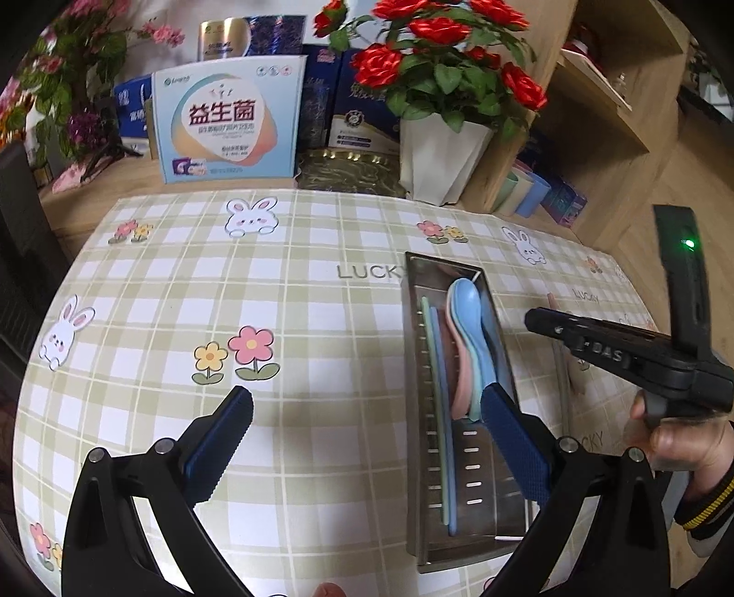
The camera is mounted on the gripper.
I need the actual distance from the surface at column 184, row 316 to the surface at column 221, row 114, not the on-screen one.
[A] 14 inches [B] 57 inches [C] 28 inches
A
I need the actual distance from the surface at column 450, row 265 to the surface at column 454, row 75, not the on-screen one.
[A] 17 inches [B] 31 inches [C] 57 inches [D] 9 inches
D
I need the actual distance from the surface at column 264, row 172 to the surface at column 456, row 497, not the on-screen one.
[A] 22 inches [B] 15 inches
A
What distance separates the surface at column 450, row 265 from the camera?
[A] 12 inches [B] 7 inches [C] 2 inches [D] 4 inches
A
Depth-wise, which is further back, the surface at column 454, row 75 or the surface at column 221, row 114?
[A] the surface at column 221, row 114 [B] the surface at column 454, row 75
A
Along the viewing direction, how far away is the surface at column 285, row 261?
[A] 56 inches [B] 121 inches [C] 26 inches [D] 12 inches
D
